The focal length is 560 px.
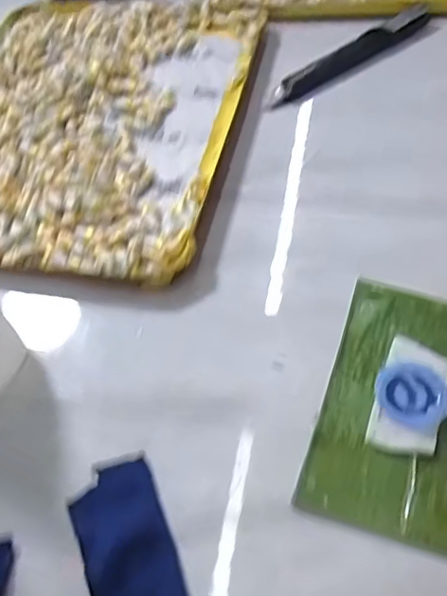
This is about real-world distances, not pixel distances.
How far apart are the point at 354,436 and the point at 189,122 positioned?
0.213 metres

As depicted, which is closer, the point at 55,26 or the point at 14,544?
the point at 14,544

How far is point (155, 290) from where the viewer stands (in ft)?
0.890

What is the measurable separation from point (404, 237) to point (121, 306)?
0.145 meters

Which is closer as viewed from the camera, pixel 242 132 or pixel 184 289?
pixel 184 289

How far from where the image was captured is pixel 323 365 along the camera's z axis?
0.243 meters

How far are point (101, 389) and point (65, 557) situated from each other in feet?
0.220

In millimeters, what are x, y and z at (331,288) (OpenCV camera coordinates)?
(51, -5, 266)

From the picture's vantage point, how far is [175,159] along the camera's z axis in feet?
1.061

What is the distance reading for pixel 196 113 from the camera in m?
0.344

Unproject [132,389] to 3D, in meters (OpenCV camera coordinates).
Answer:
(-0.040, 0.040, 0.246)

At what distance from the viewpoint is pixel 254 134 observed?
33.6 cm

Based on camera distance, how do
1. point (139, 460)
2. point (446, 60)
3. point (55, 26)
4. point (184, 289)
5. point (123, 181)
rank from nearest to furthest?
point (139, 460)
point (184, 289)
point (123, 181)
point (446, 60)
point (55, 26)

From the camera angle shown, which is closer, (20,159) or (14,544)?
(14,544)

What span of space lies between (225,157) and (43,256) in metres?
0.119

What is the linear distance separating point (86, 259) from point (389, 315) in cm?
14.7

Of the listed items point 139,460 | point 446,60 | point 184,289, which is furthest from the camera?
point 446,60

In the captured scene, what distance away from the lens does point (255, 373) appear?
9.66 inches

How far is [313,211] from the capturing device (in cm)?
29.2

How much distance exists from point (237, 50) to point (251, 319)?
211 millimetres

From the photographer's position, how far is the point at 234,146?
1.077 feet

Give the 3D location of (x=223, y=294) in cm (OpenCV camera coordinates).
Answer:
(0.0, -0.2, 26.9)

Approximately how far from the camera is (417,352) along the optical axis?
0.767ft
